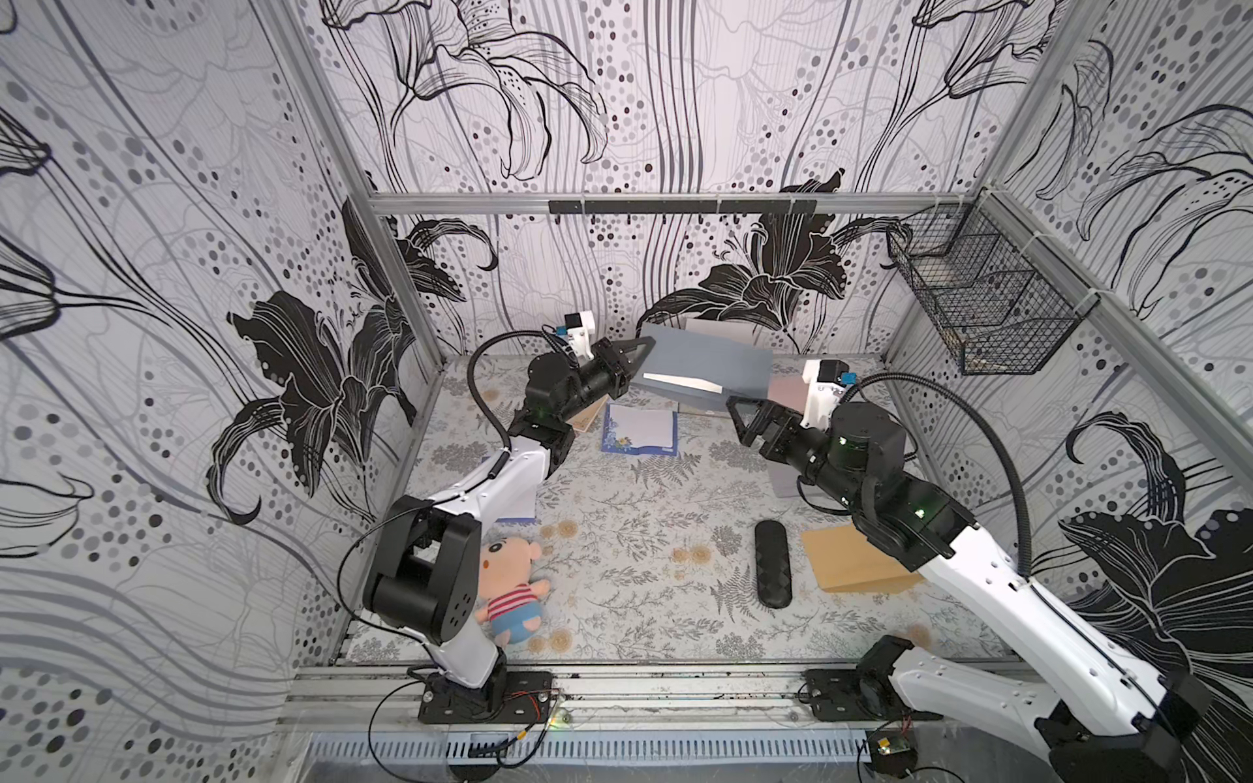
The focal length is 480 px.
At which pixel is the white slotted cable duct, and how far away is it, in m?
(317, 743), 0.721 m
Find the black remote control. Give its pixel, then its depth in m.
(771, 535), 0.907 m
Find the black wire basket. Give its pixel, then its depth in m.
(985, 282), 0.912 m
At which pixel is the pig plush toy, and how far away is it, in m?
(511, 611), 0.781 m
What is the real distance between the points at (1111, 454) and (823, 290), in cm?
60.8
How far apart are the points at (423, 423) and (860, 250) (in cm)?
108.8
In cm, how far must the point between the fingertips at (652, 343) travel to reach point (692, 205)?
34.3
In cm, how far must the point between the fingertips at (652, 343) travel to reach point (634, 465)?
34.6
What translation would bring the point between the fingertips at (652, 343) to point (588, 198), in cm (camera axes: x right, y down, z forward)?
-12.1, -30.4, 15.9
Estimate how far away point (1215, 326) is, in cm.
56.6
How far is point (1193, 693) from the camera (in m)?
0.385
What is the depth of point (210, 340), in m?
0.612
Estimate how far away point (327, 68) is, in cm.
77.0
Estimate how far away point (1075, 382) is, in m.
0.748
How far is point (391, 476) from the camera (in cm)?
107.0
